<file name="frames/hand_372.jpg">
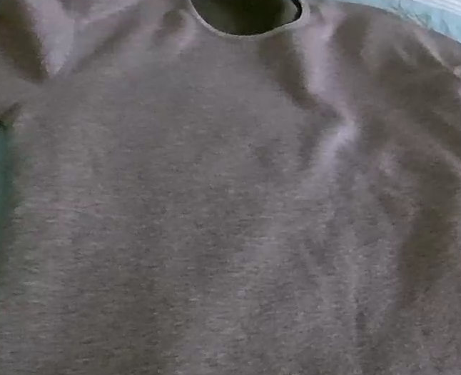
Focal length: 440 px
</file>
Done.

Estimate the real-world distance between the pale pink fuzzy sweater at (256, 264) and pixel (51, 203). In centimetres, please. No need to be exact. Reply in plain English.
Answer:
The distance of the pale pink fuzzy sweater at (256, 264) from pixel (51, 203) is about 13 centimetres.
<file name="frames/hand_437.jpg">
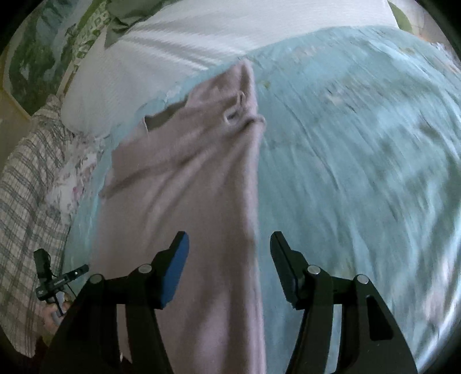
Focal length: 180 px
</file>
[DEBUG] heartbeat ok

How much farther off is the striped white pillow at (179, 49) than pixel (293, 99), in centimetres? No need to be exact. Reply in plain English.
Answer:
The depth gap between pixel (293, 99) and the farther striped white pillow at (179, 49) is 15 centimetres.
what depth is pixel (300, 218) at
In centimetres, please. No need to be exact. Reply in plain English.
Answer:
Measured from the camera, pixel (300, 218) is 15 centimetres away.
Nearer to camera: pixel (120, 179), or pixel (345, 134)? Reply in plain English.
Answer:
Weighing pixel (120, 179) against pixel (345, 134) for camera distance, the nearer is pixel (345, 134).
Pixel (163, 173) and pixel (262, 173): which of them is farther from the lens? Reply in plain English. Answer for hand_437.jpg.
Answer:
Of pixel (163, 173) and pixel (262, 173), the one with the larger depth is pixel (163, 173).
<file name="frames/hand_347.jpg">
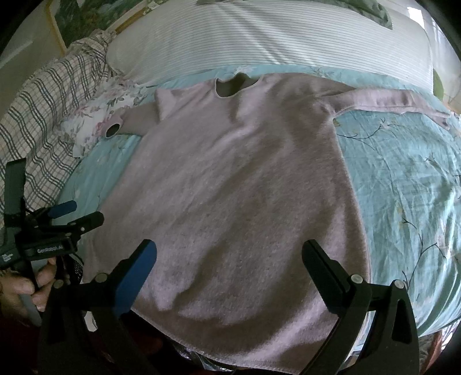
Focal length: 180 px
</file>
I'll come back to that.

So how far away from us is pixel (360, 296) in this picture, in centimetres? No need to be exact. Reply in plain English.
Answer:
Pixel (360, 296) has a depth from the camera of 5 centimetres.
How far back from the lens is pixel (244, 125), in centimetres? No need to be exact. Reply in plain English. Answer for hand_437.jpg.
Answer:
Along the camera's viewing axis, pixel (244, 125) is 23 centimetres out.
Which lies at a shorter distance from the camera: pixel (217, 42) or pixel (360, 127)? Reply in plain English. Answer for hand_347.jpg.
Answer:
Pixel (217, 42) and pixel (360, 127) differ in depth, and the closer of them is pixel (360, 127).
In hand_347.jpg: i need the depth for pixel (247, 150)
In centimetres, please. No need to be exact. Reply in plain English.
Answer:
Looking through the camera, pixel (247, 150) is about 30 centimetres away.
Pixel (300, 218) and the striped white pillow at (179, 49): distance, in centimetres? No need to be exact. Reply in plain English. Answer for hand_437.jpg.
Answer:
The 3D distance between pixel (300, 218) and the striped white pillow at (179, 49) comes to 55 centimetres.
